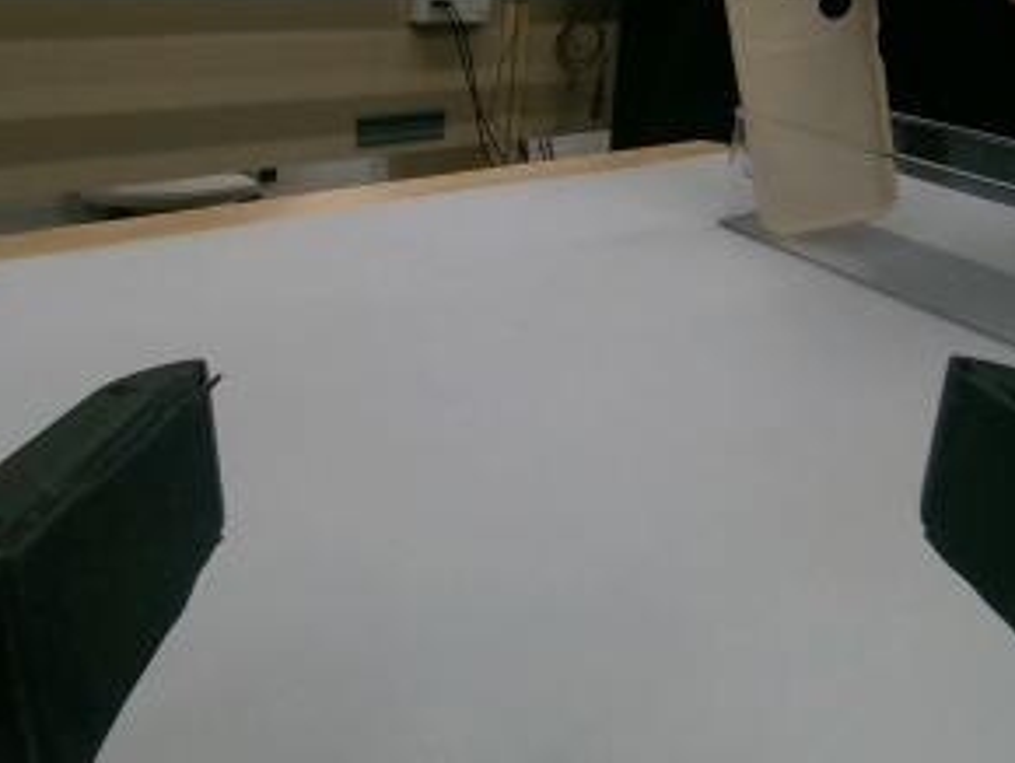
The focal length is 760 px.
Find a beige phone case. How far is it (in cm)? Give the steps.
Location: (803, 22)
Opposite edges: (741, 90), (883, 70)
Size in the image = √((883 - 741)² + (90 - 70)²) = 143 px
Actual size ≈ 8.4 cm
Depth = focal length · actual size / size in the image = 760 · 8.4 / 143 = 44.6 cm
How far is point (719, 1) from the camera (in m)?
1.35
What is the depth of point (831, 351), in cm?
34.6
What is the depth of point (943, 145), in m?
0.43
